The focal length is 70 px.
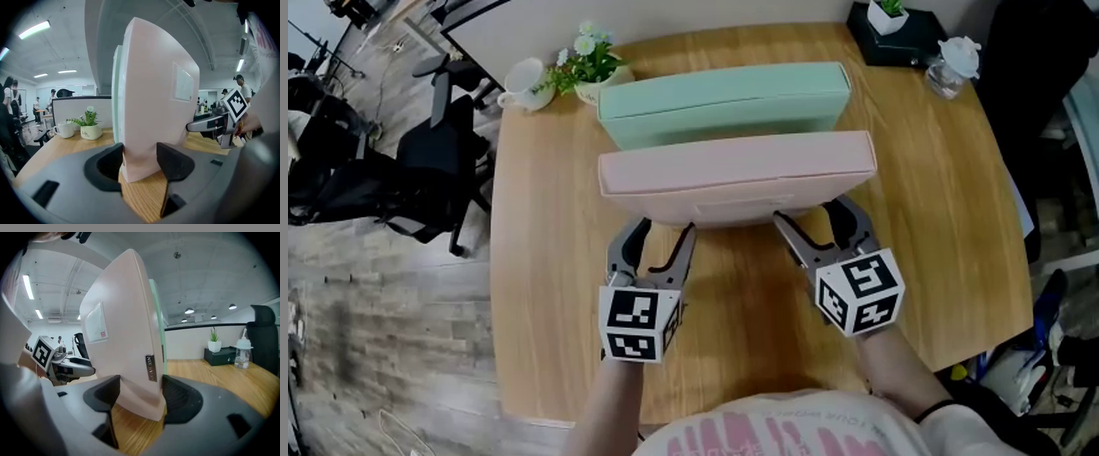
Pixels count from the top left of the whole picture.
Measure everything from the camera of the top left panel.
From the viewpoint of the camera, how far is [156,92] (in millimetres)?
87

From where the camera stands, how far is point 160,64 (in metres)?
0.08

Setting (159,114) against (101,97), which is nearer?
(159,114)

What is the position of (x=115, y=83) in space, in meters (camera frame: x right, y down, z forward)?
(-0.039, -0.044, 0.097)

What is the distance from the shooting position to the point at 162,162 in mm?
74

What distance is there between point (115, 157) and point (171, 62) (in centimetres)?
16.0

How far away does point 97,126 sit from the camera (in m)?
0.33

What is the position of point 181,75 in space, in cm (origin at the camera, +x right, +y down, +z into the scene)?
(7.5, -6.6, 10.1)

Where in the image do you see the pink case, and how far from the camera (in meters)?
[153,101], 0.088 meters

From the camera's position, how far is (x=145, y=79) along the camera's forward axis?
3.02 inches

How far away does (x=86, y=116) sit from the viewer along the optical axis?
0.967ft

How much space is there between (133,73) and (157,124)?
0.08m

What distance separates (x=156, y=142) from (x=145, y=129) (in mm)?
35

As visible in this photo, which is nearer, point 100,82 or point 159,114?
point 159,114

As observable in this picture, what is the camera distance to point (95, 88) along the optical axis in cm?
395.1

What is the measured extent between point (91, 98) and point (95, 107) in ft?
0.24

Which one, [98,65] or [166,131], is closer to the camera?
[166,131]

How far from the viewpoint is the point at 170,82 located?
3.70 inches
